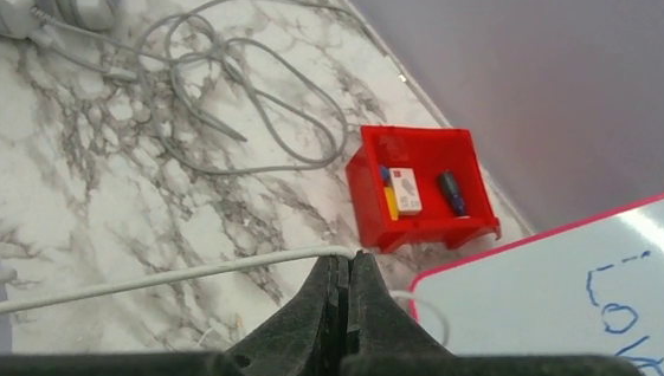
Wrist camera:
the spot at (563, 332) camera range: 0.449 meters
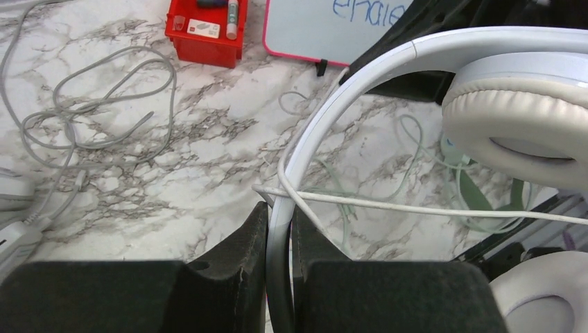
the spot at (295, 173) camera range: 0.116 meters
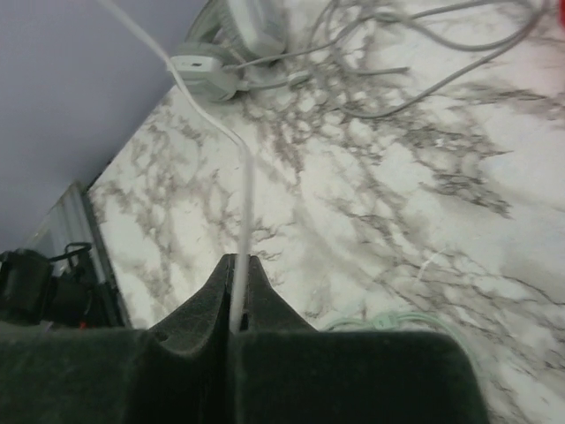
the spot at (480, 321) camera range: 0.288 meters
